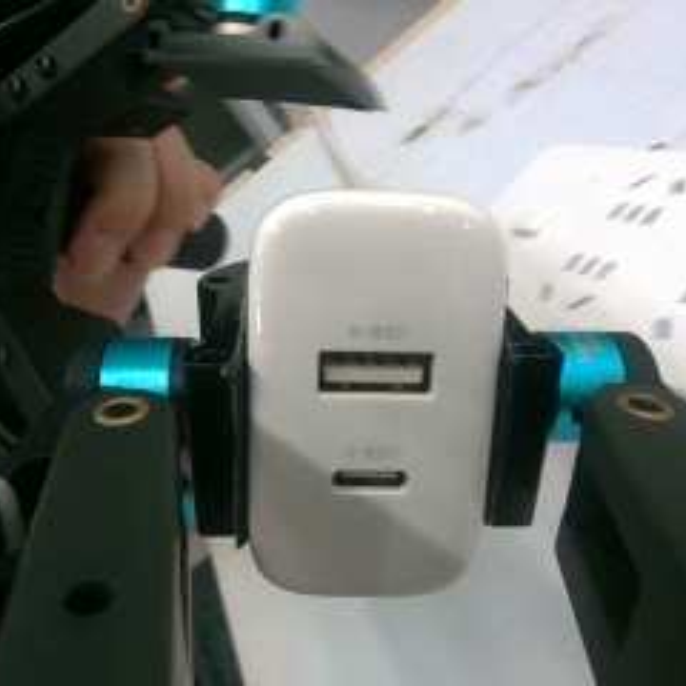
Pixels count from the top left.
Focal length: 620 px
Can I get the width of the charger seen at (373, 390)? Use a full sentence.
To fit around the charger seen at (373, 390), the fingers should spread 1.4 in.
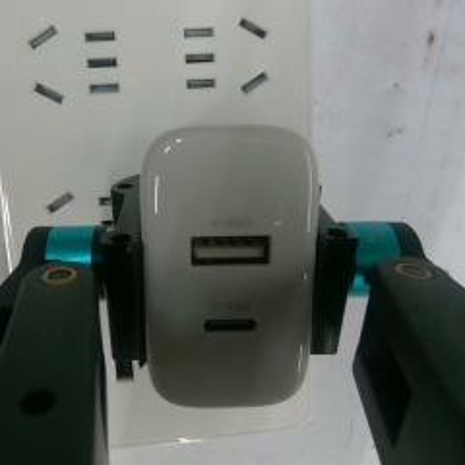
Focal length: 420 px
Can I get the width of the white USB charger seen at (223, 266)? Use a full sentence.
To fit around the white USB charger seen at (223, 266), the fingers should spread 1.4 in.
